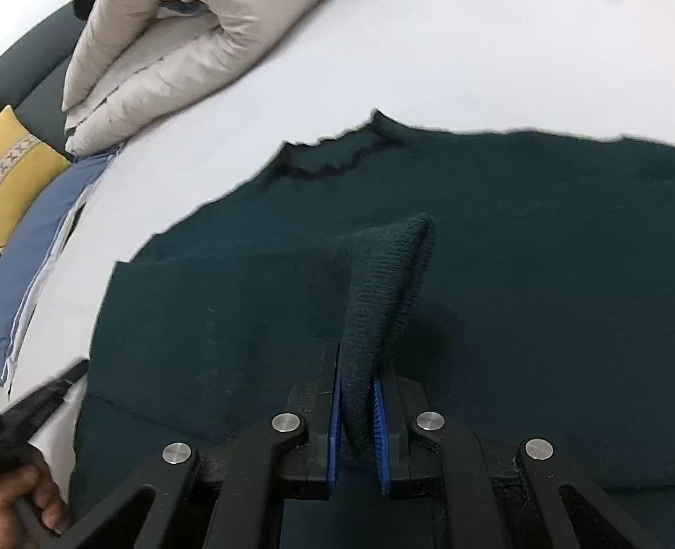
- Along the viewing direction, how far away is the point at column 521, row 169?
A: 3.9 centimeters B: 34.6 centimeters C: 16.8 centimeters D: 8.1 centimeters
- C
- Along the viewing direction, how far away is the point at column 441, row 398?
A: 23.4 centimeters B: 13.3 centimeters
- B
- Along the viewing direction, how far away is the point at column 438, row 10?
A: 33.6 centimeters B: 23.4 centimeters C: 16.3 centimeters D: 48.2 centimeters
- A
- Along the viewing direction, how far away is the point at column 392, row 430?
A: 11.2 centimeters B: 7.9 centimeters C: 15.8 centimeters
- B
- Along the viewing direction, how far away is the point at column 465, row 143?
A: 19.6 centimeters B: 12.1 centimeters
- A
